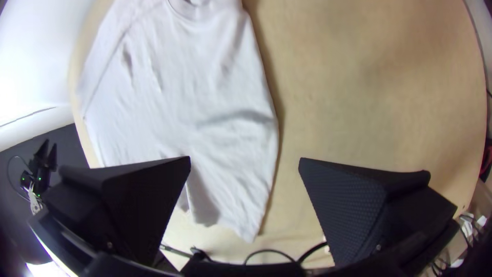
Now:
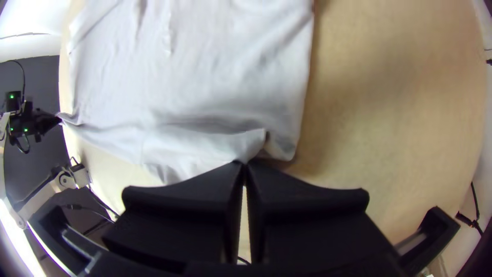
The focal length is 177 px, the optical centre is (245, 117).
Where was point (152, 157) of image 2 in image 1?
hidden
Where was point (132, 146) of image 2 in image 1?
hidden
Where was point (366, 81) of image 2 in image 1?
[317, 46]
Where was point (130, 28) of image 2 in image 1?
[126, 81]
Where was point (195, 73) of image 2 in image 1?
[183, 98]
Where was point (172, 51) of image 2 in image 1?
[162, 88]
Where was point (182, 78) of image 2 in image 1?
[176, 106]
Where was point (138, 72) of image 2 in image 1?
[143, 113]
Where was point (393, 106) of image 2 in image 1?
[356, 57]
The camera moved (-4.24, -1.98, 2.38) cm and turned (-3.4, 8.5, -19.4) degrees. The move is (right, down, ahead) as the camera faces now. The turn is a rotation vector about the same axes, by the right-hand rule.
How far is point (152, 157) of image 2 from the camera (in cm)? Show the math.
In image 1: hidden, so can't triangulate
Depth ≈ 21.0 cm
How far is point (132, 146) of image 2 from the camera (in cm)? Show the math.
In image 1: hidden, so can't triangulate
Depth ≈ 22.8 cm
